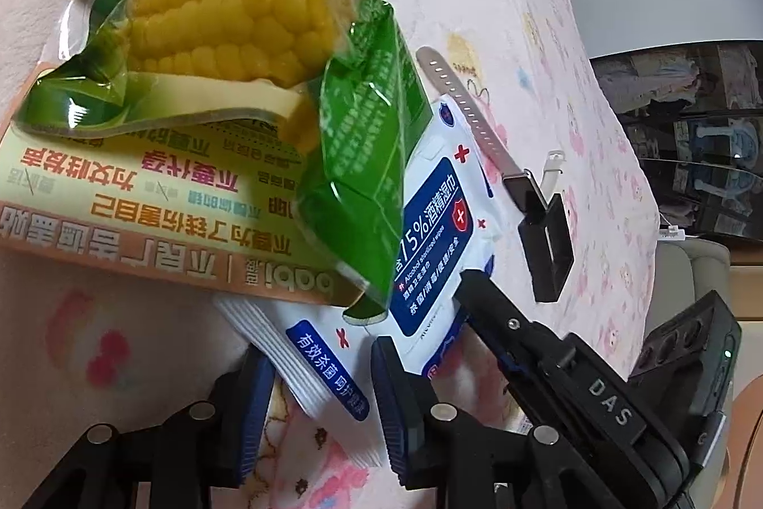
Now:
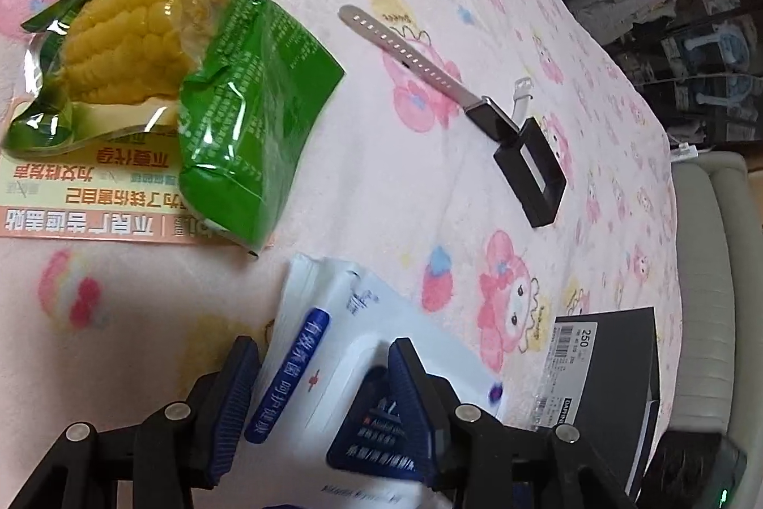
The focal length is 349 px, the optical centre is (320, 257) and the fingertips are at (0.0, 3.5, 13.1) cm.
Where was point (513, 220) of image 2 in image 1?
[522, 293]
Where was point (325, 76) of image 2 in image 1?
[421, 113]
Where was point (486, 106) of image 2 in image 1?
[525, 179]
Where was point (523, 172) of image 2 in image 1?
[542, 250]
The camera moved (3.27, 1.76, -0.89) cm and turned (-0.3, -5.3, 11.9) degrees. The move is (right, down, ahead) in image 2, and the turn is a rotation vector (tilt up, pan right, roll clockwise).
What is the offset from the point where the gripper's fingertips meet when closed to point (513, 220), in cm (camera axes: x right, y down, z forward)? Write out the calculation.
Match in image 1: (522, 293)
Lens distortion: too large to triangulate
Depth by eye ~ 22.0 cm
Right of the camera ~ 13.7 cm
Down from the camera ~ -2.7 cm
Offset = (right, down, depth) - fingertips = (13.7, -2.7, 22.0) - (0.0, 3.5, 13.1) = (13.7, -6.2, 8.9) cm
Between the fingers? no
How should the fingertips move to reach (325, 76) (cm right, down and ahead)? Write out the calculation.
Match in image 1: (421, 113)
Lens distortion: significant, but it mostly cancels in the depth
Without the rotation = (421, 113) rotated by (0.3, 5.3, -11.9) degrees = (424, 85)
Shift in x = 424 - 325 = 99 px
Pixels from centre = 424 - 320 = 104 px
Depth = (focal length * move right - pixels from centre * move ahead) / shift = (349 * 3.27 - 104 * (-0.89)) / 99 = (1141.23 - (-92.56)) / 99 = 1233.79 / 99 = 12.5 cm
Right of the camera ~ 0.2 cm
Down from the camera ~ -7.2 cm
Offset = (right, down, depth) - fingertips = (0.2, -7.2, 12.5) - (0.0, 3.5, 13.1) = (0.2, -10.7, -0.6) cm
Between the fingers? no
